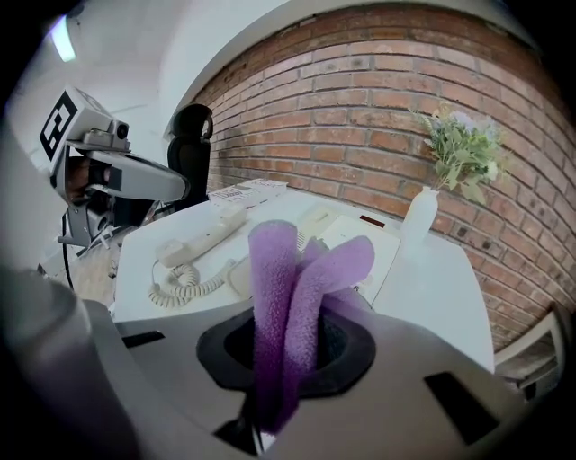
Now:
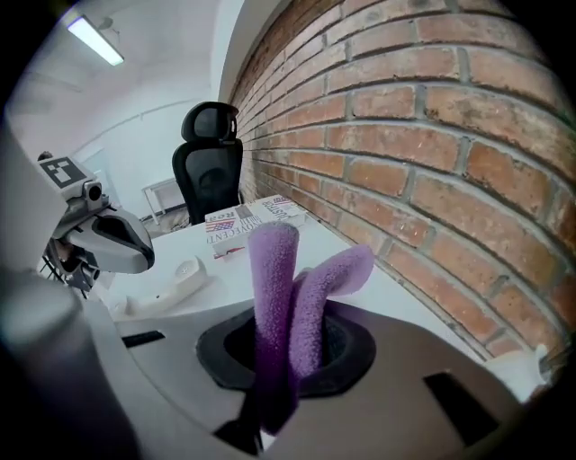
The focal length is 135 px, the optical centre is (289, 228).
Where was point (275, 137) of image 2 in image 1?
[251, 136]
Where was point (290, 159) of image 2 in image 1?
[267, 151]
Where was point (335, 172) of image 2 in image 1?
[305, 155]
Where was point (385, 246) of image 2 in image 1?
[340, 189]
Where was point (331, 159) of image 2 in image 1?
[301, 148]
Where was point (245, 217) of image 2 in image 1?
[246, 189]
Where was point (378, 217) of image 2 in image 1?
[333, 175]
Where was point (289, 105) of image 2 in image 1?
[266, 113]
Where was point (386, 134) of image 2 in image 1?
[333, 132]
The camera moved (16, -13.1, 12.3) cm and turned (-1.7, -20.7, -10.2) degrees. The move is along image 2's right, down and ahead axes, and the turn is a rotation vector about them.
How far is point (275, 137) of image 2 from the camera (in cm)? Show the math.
Match in image 1: (251, 136)
Lens distortion: too large to triangulate
Estimated depth ≈ 45.2 cm
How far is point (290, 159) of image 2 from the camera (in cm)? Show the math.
Match in image 1: (267, 151)
Lens distortion: too large to triangulate
Estimated depth ≈ 41.4 cm
